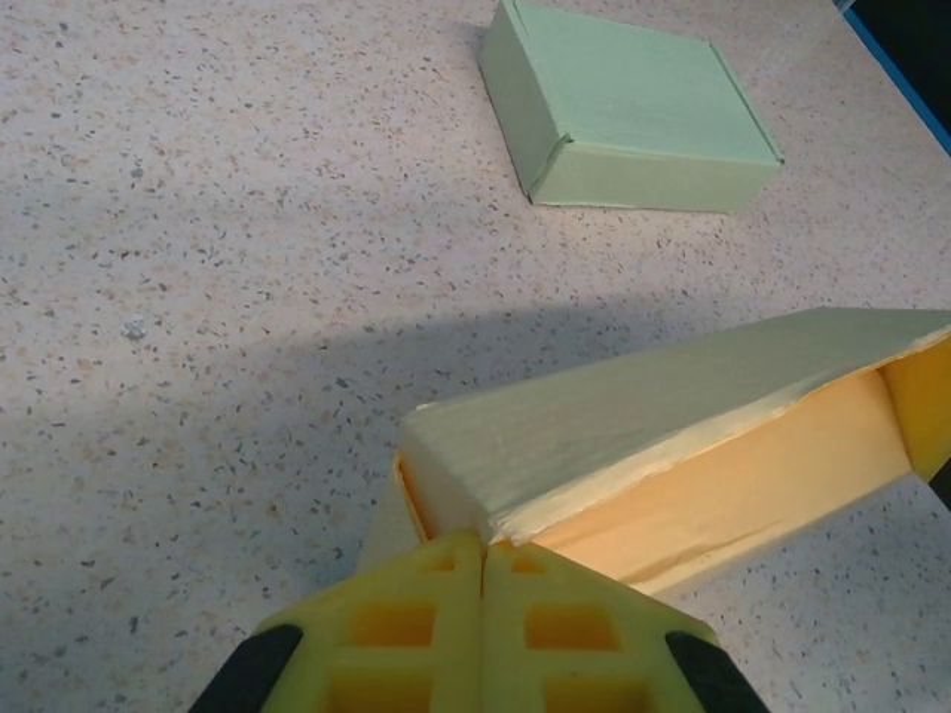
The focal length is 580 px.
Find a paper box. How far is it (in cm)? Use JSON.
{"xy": [651, 464], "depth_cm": 9.8}
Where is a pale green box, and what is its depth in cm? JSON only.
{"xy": [618, 115], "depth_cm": 28.9}
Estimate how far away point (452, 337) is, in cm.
24.2
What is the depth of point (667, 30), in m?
0.44
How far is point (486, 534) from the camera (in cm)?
8.6
